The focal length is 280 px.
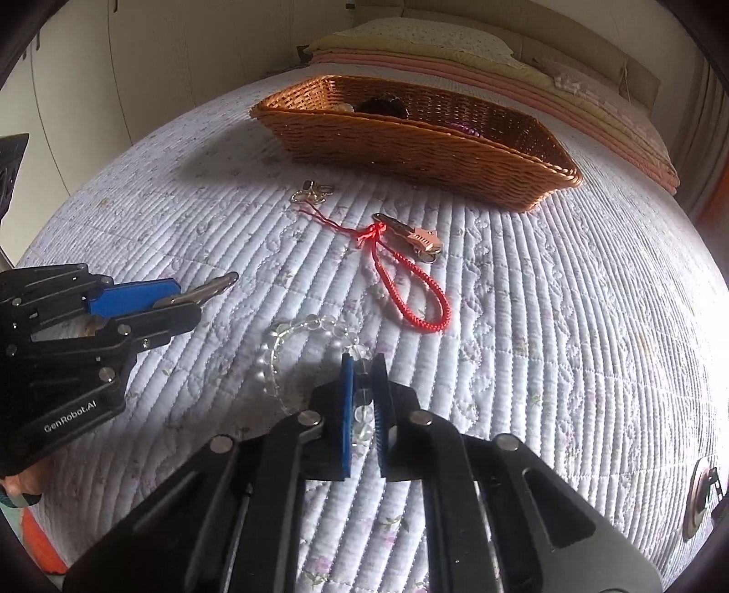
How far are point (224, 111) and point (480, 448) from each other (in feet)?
1.871

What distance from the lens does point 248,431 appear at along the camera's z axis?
0.109 meters

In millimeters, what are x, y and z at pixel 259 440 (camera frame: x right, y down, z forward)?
(-31, 43, 72)

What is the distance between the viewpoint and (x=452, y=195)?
0.738 ft

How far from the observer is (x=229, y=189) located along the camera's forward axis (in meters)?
0.216

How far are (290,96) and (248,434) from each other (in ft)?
0.973

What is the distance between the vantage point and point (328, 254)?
6.79 inches

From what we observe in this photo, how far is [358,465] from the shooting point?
10.4 cm

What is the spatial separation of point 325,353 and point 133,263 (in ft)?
0.561

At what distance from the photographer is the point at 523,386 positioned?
128 millimetres

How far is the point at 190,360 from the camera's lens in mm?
127

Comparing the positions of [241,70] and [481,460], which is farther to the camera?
[241,70]

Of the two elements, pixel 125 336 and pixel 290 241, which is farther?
pixel 290 241

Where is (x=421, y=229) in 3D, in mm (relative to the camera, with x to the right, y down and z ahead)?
(39, -46, 184)

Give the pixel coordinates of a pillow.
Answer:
(410, 33)

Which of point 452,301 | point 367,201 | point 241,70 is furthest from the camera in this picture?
point 241,70

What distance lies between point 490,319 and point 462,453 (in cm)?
10.7

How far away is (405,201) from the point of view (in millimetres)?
214
